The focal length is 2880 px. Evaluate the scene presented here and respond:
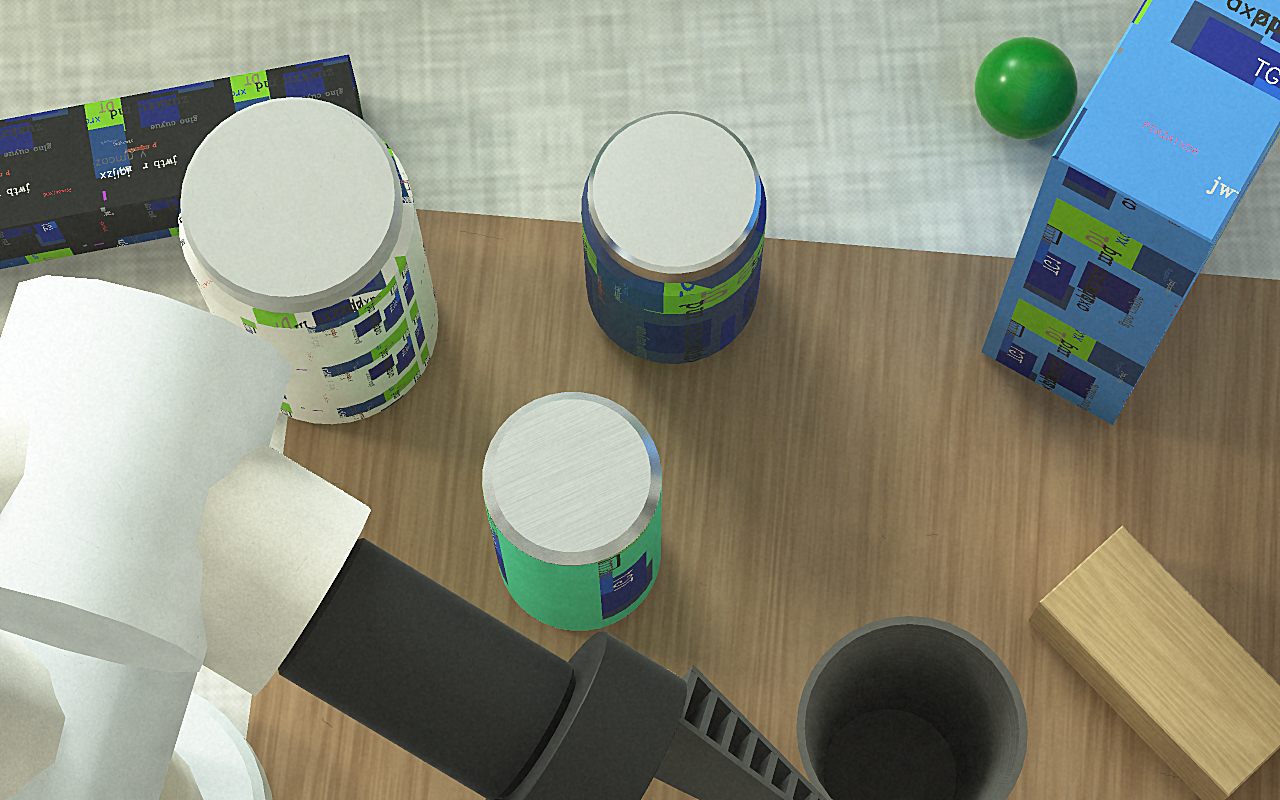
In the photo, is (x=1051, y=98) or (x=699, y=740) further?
(x=1051, y=98)

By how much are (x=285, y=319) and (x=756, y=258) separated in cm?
18.9

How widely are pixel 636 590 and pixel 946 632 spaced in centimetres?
13.6

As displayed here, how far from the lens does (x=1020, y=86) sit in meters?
1.185

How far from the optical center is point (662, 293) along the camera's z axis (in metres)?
1.104

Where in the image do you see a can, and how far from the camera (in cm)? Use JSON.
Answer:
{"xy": [575, 509], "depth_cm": 105.1}

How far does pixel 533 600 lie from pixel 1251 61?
0.345 metres

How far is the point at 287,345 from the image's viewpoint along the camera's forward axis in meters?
1.081

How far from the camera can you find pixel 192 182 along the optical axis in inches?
41.55

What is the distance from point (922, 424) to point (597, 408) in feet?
0.596

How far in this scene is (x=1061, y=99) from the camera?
119.0cm

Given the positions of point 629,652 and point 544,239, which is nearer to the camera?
point 629,652

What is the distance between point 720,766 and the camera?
892mm

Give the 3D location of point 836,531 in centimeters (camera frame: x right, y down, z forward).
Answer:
(8.0, 5.4, 117.3)

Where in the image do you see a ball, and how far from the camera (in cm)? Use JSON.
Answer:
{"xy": [1026, 88], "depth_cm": 118.5}

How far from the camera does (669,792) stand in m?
1.143

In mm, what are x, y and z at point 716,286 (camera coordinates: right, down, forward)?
(29, -44, 1106)

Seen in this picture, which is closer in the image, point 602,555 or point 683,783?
point 683,783

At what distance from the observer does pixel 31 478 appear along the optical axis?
806mm
